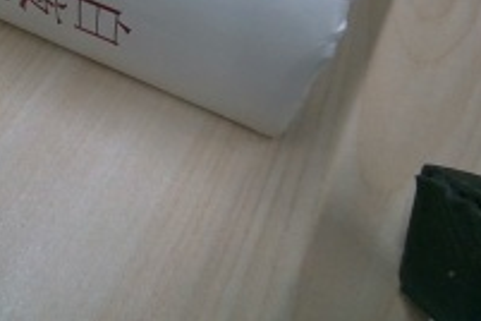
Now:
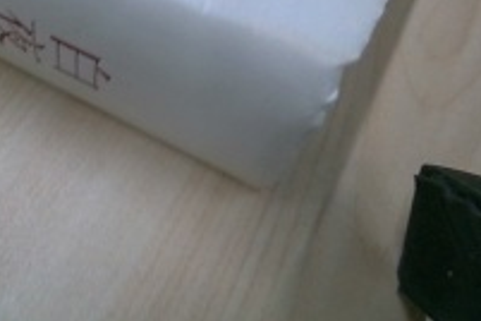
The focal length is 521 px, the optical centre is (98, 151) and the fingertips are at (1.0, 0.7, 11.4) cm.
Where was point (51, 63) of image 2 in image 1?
[72, 23]
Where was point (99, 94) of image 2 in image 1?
[117, 50]
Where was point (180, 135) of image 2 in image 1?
[192, 88]
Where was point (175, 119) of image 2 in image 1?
[188, 71]
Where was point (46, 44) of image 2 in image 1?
[68, 2]
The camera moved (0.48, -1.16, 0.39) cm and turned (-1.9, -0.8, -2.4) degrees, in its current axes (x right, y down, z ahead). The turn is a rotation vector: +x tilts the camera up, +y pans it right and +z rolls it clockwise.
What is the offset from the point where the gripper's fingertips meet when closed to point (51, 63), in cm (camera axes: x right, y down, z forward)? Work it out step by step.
Match in image 1: (72, 23)
Lens distortion: small
With the camera's turn undone = (72, 23) rotated by (1.9, 0.8, 2.4) degrees = (85, 4)
Disparity in y = 4 − 63 = -59 px
Pixels from centre = 4 − 151 = -147 px
Depth = (focal length × move down − pixels from centre × move ahead) / disparity = (521 × (-1.16) − (-147) × 0.39) / (-59) = (-604.36 − (-57.33)) / (-59) = -547.03 / (-59) = 9.3 cm
Right of the camera = (x − centre x) × depth / focal length = (51 − 98) × 9.3 / 521 = -0.8 cm
Down from the camera = (y − centre y) × depth / focal length = (63 − 151) × 9.3 / 521 = -1.6 cm
From the fingertips = (right, down, depth) − fingertips = (-0.8, -1.6, 9.3) − (1.0, 0.7, 11.4) = (-1.8, -2.3, -2.1) cm
If I closed now, would that point be between the fingertips? no
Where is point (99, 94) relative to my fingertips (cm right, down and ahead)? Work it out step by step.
Match in image 1: (117, 50)
Lens distortion: small
With the camera's turn undone = (117, 50) rotated by (1.9, 0.8, 2.4) degrees = (129, 33)
Disparity in y = 33 − 94 = -61 px
Pixels from centre = 33 − 151 = -118 px
Depth = (focal length × move down − pixels from centre × move ahead) / disparity = (521 × (-1.16) − (-118) × 0.39) / (-61) = (-604.36 − (-46.02)) / (-61) = -558.34 / (-61) = 9.2 cm
Right of the camera = (x − centre x) × depth / focal length = (99 − 98) × 9.2 / 521 = 0.0 cm
Down from the camera = (y − centre y) × depth / focal length = (94 − 151) × 9.2 / 521 = -1.0 cm
From the fingertips = (right, down, depth) − fingertips = (0.0, -1.0, 9.2) − (1.0, 0.7, 11.4) = (-1.0, -1.7, -2.2) cm
If I closed now, would that point be between the fingertips? no
